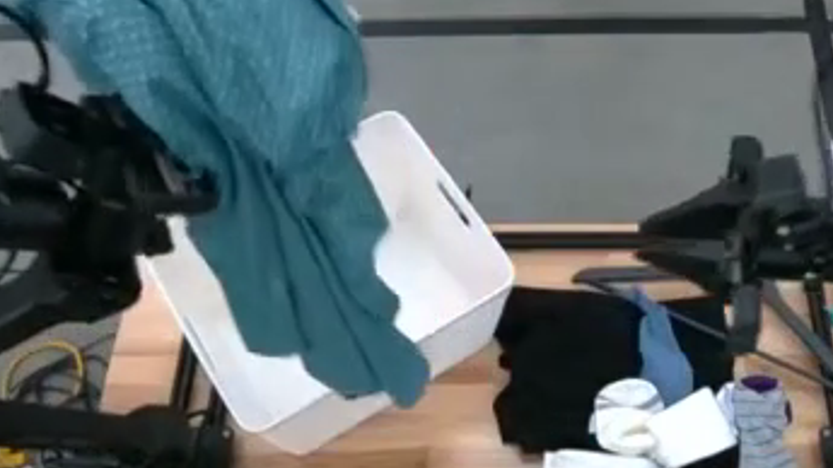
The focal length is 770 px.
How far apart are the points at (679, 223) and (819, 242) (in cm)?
11.2
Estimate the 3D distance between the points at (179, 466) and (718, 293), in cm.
67.7
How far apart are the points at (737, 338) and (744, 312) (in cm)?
2.6
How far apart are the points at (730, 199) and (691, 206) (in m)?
0.031
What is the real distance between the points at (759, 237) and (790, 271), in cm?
3.9
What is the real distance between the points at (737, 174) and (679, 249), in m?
0.097
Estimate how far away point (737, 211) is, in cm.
62.4
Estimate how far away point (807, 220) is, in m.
0.534
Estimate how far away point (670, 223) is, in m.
0.636
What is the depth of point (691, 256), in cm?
60.3
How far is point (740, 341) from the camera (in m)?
0.574
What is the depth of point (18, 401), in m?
0.783
